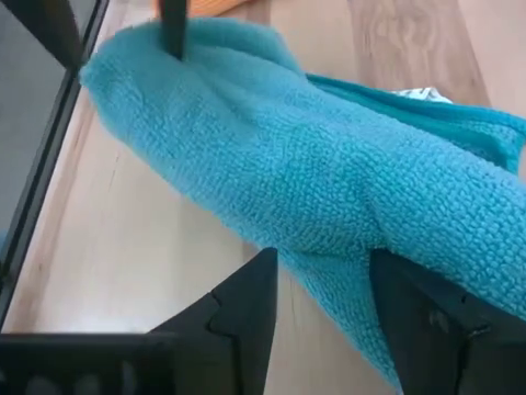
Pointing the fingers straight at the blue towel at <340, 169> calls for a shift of 0.4 centimeters to the right and 2.6 centimeters up.
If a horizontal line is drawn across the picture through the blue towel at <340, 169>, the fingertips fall below it.
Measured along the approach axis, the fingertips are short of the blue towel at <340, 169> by 0.7 centimeters.
